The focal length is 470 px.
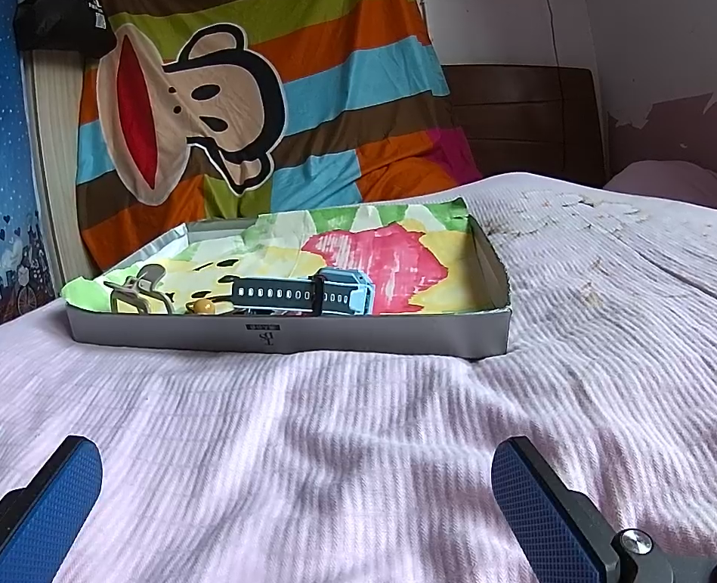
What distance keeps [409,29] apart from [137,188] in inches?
43.46

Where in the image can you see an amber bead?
(202, 307)

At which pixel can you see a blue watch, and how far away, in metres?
[304, 294], 0.283 metres

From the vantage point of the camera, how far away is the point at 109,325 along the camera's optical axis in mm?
320

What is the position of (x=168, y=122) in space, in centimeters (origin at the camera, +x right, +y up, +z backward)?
(-61.2, 56.9, -137.1)

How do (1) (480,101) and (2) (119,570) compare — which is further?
(1) (480,101)

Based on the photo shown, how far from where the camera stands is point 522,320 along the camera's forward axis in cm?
31.5

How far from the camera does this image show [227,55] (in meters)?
1.50

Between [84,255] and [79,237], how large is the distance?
0.06 meters

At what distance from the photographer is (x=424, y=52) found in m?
1.51

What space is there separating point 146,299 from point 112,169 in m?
1.26

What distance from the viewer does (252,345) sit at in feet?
1.01

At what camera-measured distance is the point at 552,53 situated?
1.55m

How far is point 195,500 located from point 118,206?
140.5 centimetres

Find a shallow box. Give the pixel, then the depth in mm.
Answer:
[288,337], 303 mm

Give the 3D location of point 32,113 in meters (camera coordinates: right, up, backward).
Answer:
(-0.970, 0.566, -1.085)

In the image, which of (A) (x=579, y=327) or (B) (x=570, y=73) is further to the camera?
(B) (x=570, y=73)

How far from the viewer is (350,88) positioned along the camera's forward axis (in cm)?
146.6

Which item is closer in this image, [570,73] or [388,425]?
[388,425]

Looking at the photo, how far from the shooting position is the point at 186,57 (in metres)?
1.46
